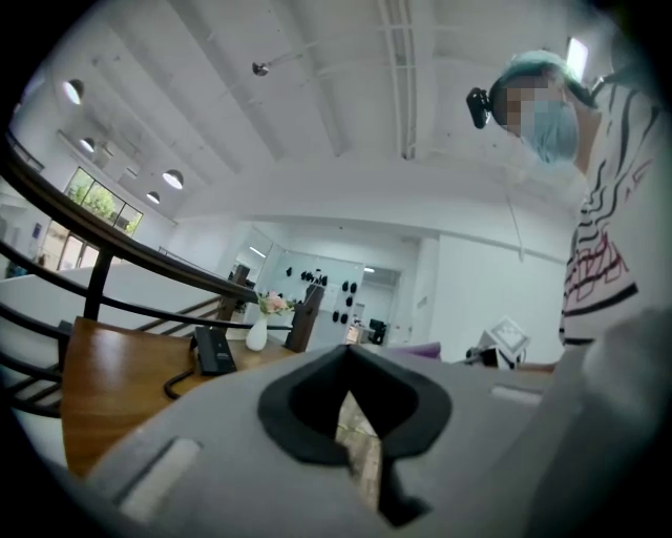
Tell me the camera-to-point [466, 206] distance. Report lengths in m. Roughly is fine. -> 2.1 metres
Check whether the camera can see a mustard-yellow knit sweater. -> no
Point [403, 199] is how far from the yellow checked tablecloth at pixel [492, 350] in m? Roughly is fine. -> I can't tell, because I don't see any yellow checked tablecloth.
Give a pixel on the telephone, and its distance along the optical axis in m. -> [213, 350], 0.6 metres
